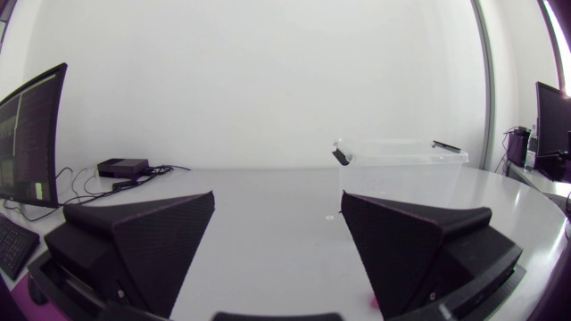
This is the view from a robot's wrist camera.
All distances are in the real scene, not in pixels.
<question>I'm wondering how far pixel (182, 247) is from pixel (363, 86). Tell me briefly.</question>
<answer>0.856 m</answer>
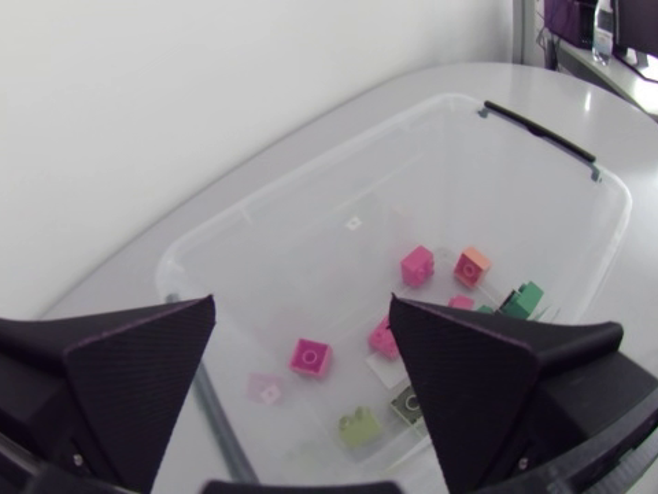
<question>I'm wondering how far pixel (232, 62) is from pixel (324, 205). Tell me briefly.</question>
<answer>0.371 m</answer>
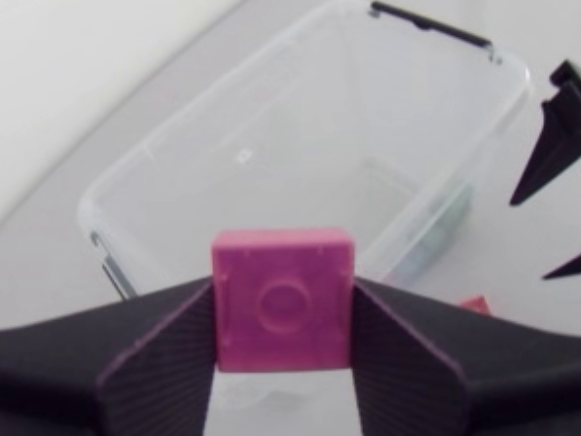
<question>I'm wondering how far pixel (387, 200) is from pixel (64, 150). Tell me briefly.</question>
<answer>0.491 m</answer>
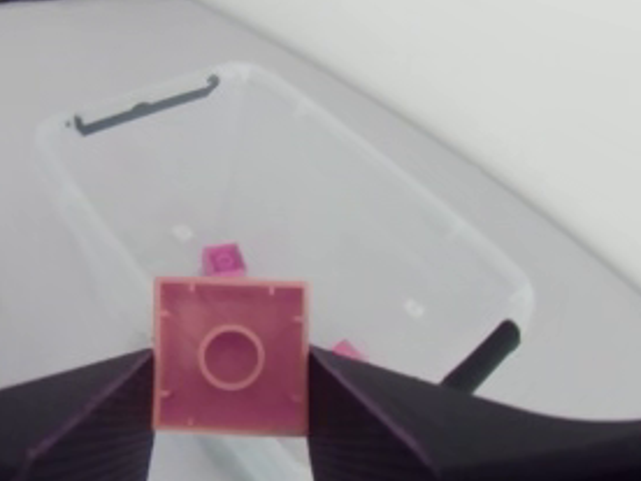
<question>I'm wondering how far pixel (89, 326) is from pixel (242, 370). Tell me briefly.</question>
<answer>0.354 m</answer>
